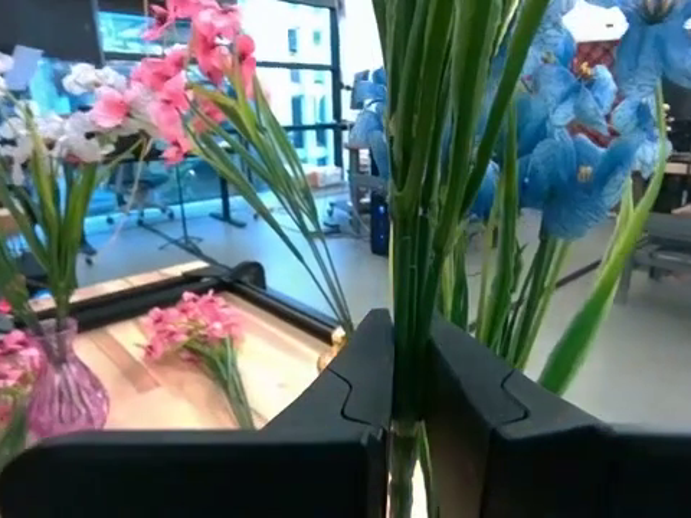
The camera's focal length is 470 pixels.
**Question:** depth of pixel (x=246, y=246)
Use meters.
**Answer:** Approximately 3.889 m.

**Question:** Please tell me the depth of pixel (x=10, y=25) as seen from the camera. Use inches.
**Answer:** The depth is 148.0 in.

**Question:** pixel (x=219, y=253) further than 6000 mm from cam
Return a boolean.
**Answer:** false

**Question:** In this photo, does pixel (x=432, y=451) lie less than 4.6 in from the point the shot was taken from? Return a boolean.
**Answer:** true

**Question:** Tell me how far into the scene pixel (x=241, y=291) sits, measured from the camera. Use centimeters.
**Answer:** It's roughly 73.7 cm from the lens.

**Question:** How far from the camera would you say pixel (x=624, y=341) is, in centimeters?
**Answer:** Looks like 221.3 cm.

